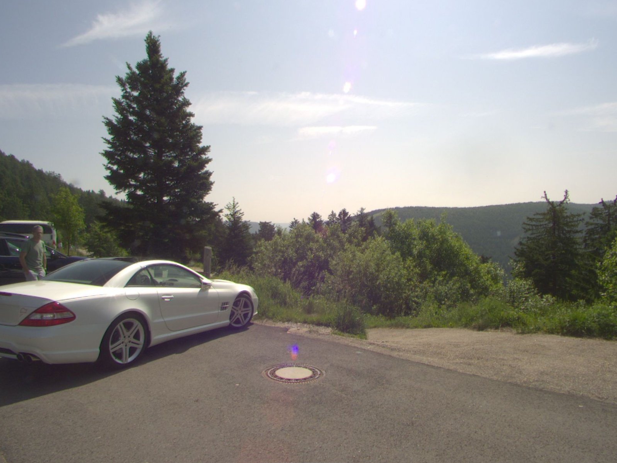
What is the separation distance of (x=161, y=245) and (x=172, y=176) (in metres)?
3.24

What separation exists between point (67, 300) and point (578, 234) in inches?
2434

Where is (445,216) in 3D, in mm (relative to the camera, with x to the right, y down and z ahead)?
(6282, -645, 17370)

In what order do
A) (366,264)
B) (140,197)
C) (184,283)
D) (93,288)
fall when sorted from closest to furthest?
(93,288) < (184,283) < (366,264) < (140,197)

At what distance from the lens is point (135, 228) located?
821 inches

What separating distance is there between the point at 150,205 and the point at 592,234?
5407 centimetres

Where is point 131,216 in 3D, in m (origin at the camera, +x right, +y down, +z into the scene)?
(-8.79, -0.70, 18.96)

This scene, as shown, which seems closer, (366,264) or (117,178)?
(366,264)

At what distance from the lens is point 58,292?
4241 millimetres

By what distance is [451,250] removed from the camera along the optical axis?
16372 mm

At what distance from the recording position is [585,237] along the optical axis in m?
49.5

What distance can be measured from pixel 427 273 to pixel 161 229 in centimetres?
1195

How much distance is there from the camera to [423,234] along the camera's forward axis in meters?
18.0

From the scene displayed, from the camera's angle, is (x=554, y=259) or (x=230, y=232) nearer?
(x=230, y=232)

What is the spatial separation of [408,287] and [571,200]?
1940 inches

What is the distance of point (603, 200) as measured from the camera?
49373 mm

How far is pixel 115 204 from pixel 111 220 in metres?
1.74

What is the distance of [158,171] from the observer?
17775mm

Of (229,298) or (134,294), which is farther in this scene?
(229,298)

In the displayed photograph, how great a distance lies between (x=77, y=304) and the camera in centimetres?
424

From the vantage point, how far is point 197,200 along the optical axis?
18.4m

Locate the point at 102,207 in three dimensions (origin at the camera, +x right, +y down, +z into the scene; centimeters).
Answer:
(-979, -108, 1816)

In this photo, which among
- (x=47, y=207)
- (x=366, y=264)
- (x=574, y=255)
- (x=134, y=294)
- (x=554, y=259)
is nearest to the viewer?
(x=134, y=294)
